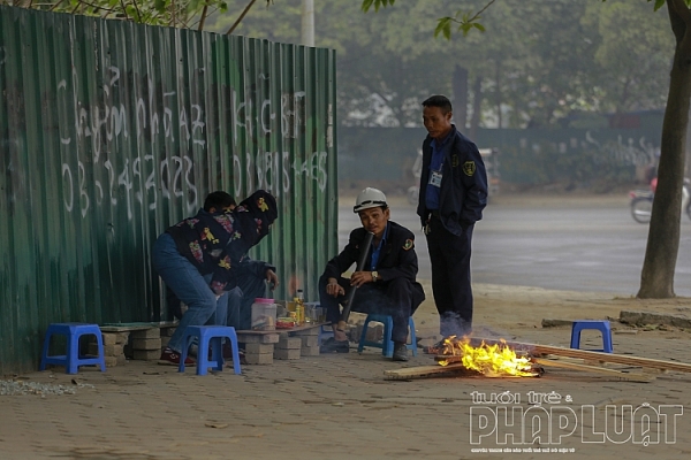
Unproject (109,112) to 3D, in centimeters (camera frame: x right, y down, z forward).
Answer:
(-174, -87, 1719)

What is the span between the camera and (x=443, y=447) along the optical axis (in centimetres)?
1093

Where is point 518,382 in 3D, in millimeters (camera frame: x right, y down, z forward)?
(1091, 961, 14635)

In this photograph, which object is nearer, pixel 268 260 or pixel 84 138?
pixel 84 138

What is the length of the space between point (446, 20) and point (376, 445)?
38.5ft

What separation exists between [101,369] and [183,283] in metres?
0.98

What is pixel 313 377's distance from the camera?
51.0 feet

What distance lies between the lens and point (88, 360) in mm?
15912

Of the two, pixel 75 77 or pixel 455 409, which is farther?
pixel 75 77

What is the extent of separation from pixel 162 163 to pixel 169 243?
1513mm

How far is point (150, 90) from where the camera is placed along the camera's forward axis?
1784cm

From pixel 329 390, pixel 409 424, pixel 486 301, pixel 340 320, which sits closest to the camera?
pixel 409 424

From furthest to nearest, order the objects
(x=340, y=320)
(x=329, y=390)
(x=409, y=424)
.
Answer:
(x=340, y=320), (x=329, y=390), (x=409, y=424)

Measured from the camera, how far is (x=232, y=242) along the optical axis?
16833mm

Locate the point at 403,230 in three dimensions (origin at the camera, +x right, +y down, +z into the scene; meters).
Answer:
(0.44, 0.00, 17.51)

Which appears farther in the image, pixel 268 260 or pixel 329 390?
pixel 268 260

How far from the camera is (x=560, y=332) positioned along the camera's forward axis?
20.8m

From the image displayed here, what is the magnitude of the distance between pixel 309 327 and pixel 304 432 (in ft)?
18.8

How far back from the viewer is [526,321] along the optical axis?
23172 mm

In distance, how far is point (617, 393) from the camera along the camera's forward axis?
45.2 feet

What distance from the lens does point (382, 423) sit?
12153 mm

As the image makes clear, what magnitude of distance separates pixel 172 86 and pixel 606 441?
7723 millimetres

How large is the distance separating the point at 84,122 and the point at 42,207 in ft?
3.01
